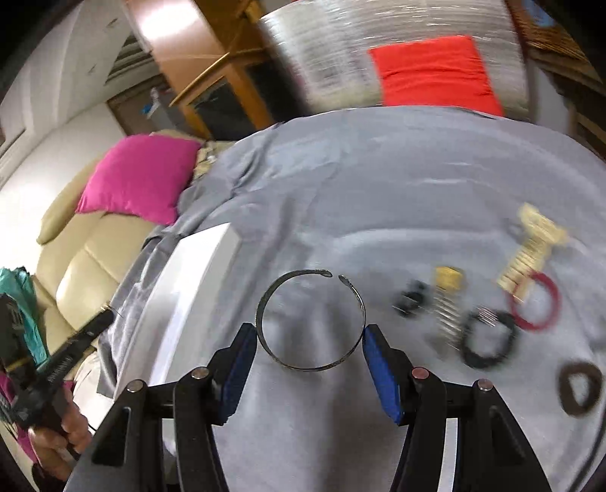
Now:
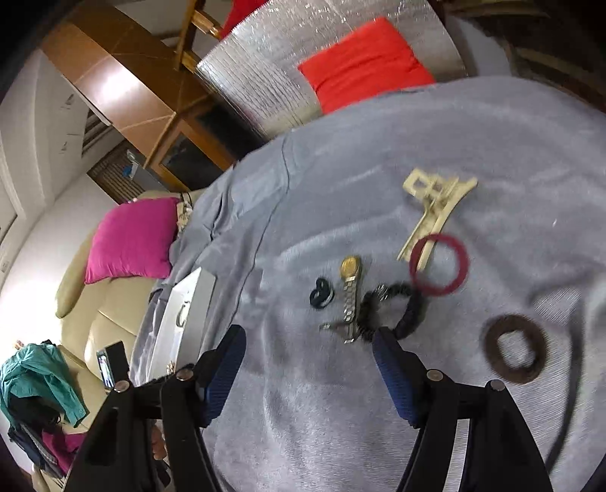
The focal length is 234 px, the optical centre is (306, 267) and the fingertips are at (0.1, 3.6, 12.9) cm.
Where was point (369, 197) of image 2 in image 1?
[455, 208]
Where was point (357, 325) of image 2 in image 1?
[455, 345]
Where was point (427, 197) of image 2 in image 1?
[539, 234]
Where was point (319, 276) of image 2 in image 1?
[409, 279]
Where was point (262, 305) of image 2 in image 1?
[312, 292]
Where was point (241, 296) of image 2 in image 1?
[279, 272]
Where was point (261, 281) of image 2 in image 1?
[312, 261]
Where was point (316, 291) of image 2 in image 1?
[404, 295]
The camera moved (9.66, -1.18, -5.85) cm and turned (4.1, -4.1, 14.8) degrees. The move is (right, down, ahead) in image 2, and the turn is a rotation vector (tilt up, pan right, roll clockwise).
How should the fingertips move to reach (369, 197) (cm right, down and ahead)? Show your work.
Match in image 1: (455, 208)
Lens distortion: too large to triangulate
Depth ≈ 29.3 cm
Right of the camera ≈ 8.3 cm
Down from the camera ≈ -9.2 cm
Offset = (right, down, depth) - fingertips = (8.3, -9.2, 29.3) - (0.1, 3.6, 12.9) = (8.2, -12.8, 16.4) cm
Would the fingertips close on that exact spot? no
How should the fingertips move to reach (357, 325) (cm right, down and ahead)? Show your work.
Match in image 1: (455, 345)
Lens distortion: too large to triangulate
Depth ≈ 19.6 cm
Right of the camera ≈ 4.4 cm
Down from the camera ≈ 5.1 cm
Offset = (right, down, depth) - fingertips = (4.4, 5.1, 19.6) - (0.1, 3.6, 12.9) = (4.3, 1.5, 6.7) cm
Would the fingertips close on that exact spot? no
